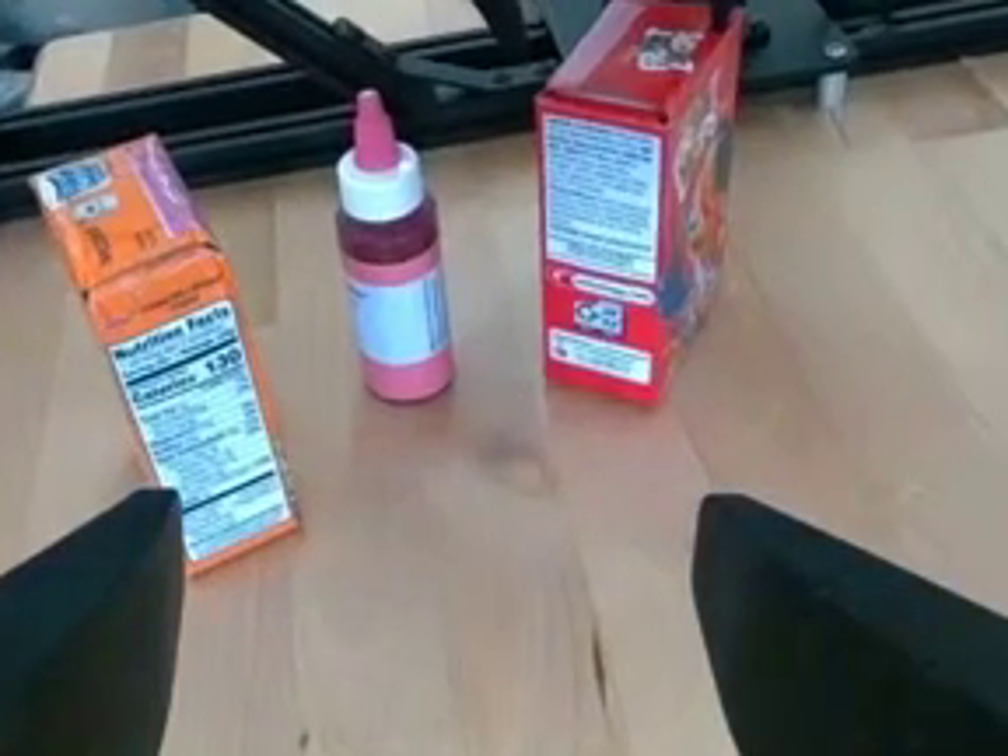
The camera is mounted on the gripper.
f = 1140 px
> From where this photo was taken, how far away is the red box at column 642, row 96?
about 328 mm
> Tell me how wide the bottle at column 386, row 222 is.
about 32 mm
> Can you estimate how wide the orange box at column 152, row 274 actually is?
about 38 mm
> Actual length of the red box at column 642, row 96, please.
about 132 mm
